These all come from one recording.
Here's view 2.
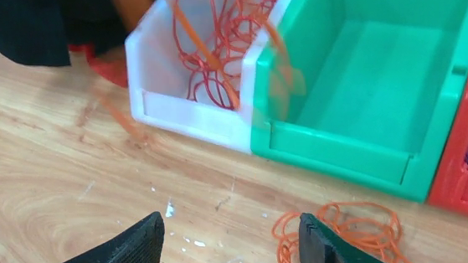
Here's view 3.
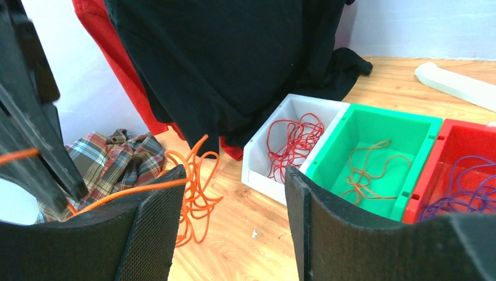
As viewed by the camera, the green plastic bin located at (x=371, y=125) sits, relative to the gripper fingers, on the right.
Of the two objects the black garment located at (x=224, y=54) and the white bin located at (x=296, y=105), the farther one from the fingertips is the white bin.
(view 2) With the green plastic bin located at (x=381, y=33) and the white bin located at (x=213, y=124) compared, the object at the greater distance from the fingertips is the green plastic bin.
